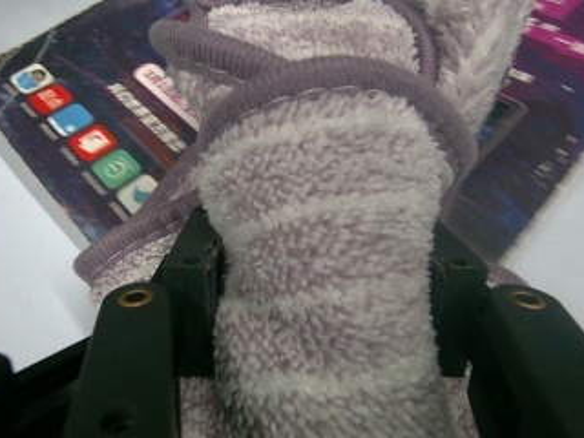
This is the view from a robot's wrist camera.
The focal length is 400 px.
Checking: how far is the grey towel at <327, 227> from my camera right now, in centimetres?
roughly 6.9 cm
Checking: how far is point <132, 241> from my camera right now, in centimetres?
roughly 9.2 cm
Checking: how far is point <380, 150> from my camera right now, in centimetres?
roughly 7.3 cm
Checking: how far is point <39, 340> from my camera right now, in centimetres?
roughly 10.9 cm
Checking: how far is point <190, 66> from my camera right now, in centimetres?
roughly 9.0 cm
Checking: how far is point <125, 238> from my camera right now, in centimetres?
roughly 9.1 cm
